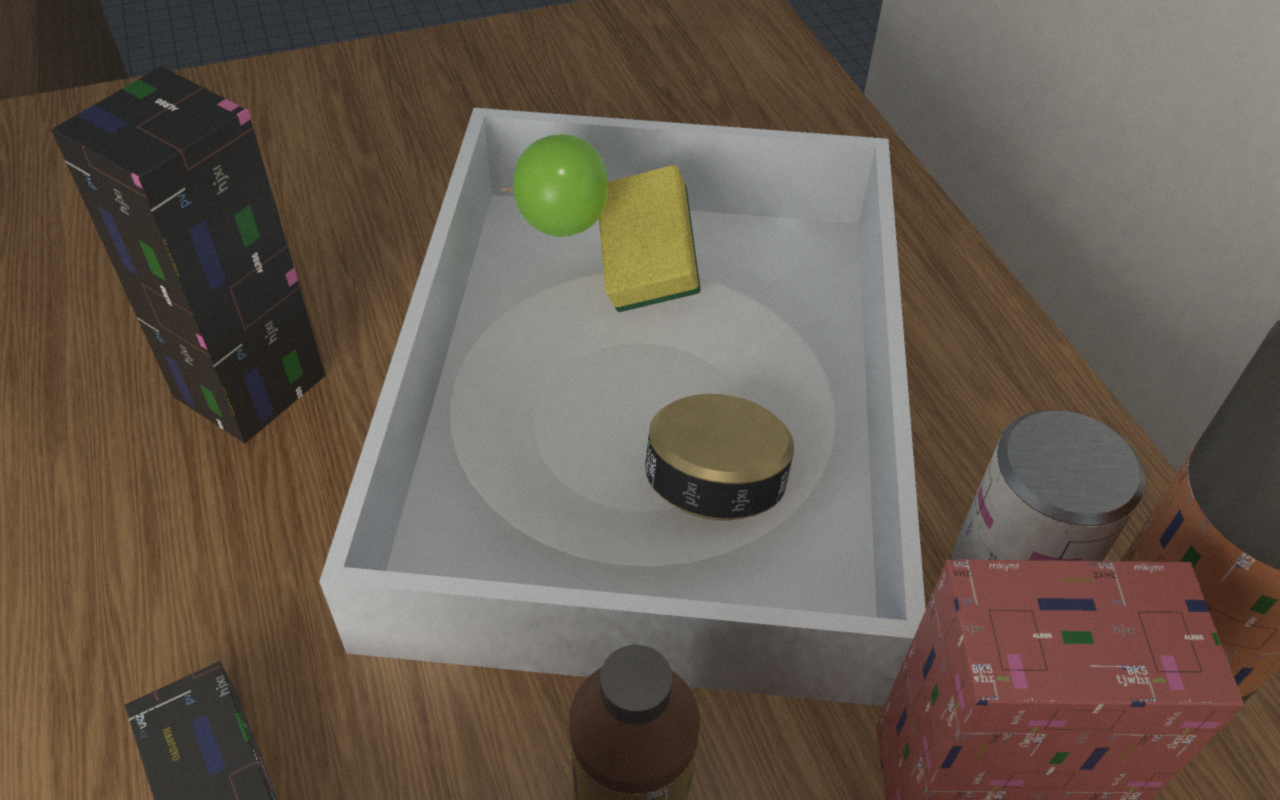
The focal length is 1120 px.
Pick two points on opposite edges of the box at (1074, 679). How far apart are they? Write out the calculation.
Physical span ≈ 14.9 cm
Opposite edges: (896, 679), (1234, 679)
Apparent span = 1234 - 896 = 338 px
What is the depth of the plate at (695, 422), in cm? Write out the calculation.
Physical span ≈ 23.7 cm
Opposite edges: (450, 410), (834, 430)
Apparent span = √((834 - 450)² + (430 - 410)²) = 385 px
Distance from the camera = focal length × physical span / apparent span = 1120 × 23.7 / 385 = 68.9 cm
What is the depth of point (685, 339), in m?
0.758
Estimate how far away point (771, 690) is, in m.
0.598
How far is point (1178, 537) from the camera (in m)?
0.516
